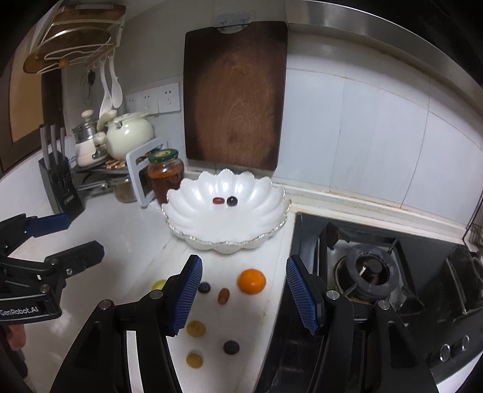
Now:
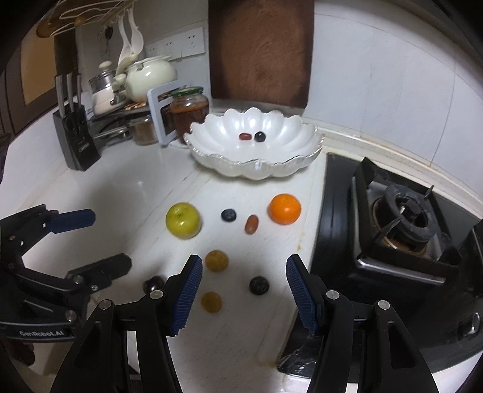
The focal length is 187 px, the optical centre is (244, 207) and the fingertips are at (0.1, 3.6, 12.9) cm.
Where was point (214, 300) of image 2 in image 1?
[196, 359]
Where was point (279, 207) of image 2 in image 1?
[246, 282]
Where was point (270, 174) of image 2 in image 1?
[239, 248]
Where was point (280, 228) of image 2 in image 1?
[248, 297]
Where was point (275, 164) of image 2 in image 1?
[242, 243]
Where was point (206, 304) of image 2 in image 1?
[189, 362]
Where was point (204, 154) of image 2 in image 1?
[179, 232]
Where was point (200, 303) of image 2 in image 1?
[185, 361]
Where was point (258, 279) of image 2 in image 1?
[230, 343]
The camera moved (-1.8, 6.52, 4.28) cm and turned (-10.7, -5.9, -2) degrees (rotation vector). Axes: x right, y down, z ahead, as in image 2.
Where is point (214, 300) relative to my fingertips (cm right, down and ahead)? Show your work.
Match in image 1: (196, 359)
Lens distortion: too large to triangulate
Depth by eye ≈ 17.6 cm
Right of the camera ≈ -3.1 cm
Down from the camera ≈ 9.6 cm
From the fingertips = (right, down, depth) - fingertips = (-3.1, 9.6, 17.6) - (0.1, 3.6, 12.9) = (-3.2, 6.0, 4.7) cm
Is that point where the fingertips would close? no
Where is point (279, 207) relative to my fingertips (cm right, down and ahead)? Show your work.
Match in image 1: (246, 282)
Lens distortion: too large to triangulate
Depth by eye ≈ 25.0 cm
Right of the camera = (x - centre x) · depth / focal length = (279 - 244) · 25.0 / 187 = 4.7 cm
Down from the camera = (y - centre y) · depth / focal length = (207 - 207) · 25.0 / 187 = 0.0 cm
From the fingertips = (right, down, depth) - fingertips = (4.7, 0.0, 25.0) - (0.1, 3.6, 12.9) = (4.6, -3.6, 12.1) cm
Is that point where the fingertips would close? no
